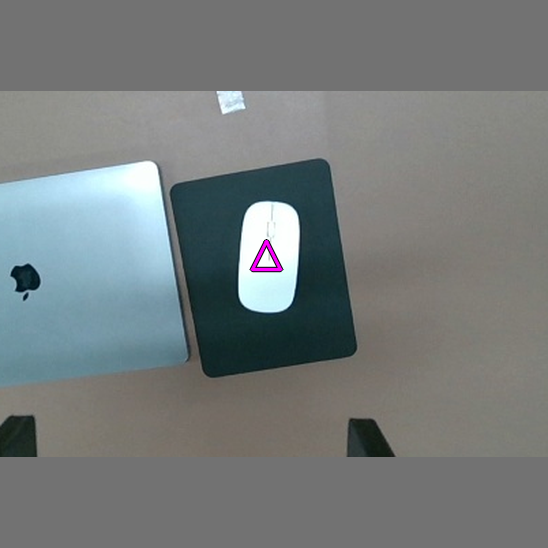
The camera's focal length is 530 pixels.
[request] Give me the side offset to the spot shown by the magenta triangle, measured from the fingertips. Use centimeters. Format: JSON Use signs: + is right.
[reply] {"right_cm": 5.0}
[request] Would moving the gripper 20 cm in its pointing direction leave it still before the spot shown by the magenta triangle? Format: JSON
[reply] {"answer": true}
